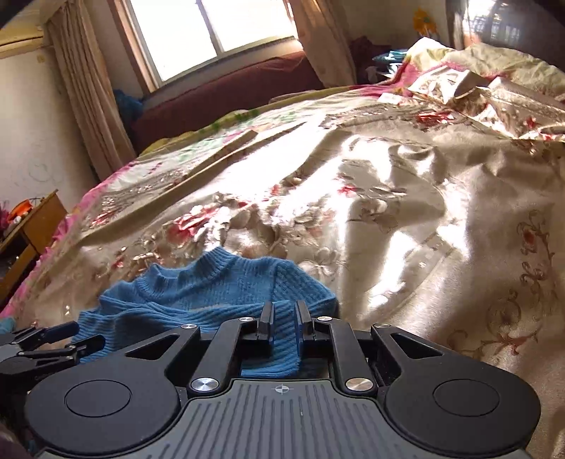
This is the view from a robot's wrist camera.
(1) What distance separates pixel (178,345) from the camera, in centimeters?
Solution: 7.2
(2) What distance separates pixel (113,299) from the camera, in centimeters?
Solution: 31.0
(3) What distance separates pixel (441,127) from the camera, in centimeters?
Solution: 44.7
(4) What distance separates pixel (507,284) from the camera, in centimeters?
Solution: 16.1
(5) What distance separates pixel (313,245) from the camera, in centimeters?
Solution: 28.6
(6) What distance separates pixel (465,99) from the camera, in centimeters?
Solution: 45.6
